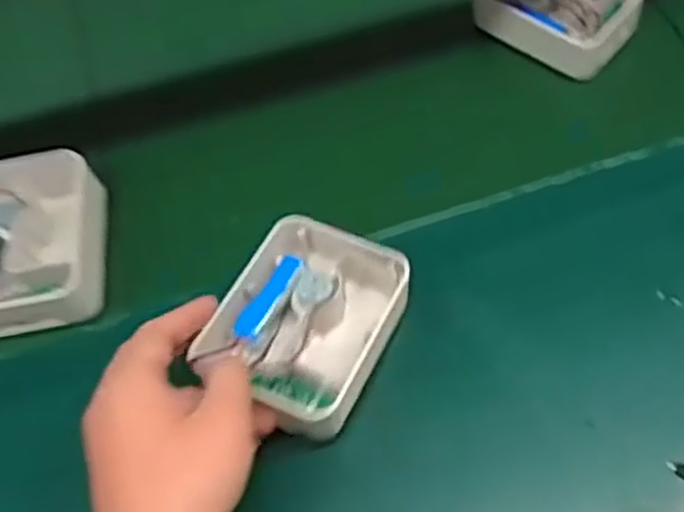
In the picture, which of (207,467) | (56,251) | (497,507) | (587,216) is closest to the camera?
(207,467)

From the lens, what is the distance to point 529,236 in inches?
20.74

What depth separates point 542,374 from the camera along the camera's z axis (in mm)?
485

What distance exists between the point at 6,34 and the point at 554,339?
64.5 centimetres

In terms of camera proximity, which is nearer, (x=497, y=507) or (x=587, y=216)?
(x=497, y=507)

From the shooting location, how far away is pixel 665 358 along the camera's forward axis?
0.484 meters

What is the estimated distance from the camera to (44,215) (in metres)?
0.645

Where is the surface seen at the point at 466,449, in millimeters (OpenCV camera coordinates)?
(80, 124, 472)

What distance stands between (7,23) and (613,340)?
679mm

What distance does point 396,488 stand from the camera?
46.8cm

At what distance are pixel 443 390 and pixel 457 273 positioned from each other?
0.266ft

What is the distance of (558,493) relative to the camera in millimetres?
448

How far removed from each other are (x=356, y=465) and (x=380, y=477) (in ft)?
0.057

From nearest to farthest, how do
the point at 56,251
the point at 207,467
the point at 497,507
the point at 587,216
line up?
the point at 207,467 < the point at 497,507 < the point at 587,216 < the point at 56,251

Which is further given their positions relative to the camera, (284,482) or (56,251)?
(56,251)

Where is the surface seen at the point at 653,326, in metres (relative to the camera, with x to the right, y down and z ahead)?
(0.217, 0.049, 0.496)

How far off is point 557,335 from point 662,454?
0.104 m

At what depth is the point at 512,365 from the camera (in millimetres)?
489

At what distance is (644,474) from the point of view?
0.445m

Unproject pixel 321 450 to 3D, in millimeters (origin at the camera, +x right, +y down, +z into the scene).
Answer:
(-11, 123, 481)

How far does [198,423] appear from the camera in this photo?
412 mm

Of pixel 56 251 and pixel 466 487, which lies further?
pixel 56 251
